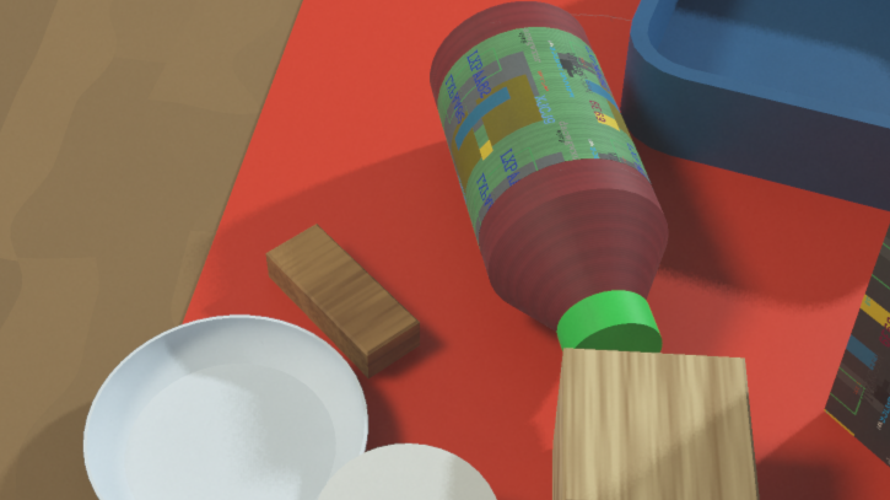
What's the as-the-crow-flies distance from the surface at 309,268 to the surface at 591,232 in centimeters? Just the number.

10.1

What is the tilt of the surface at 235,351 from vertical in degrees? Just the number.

56

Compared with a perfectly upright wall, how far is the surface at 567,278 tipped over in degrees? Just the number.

43

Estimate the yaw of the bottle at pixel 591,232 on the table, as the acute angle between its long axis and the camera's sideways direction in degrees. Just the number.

78

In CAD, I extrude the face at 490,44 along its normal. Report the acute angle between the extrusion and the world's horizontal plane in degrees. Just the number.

66

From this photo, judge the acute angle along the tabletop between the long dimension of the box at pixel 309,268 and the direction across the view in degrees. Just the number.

50

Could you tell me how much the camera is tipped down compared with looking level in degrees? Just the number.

49

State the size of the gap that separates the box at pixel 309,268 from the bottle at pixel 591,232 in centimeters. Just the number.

2.7

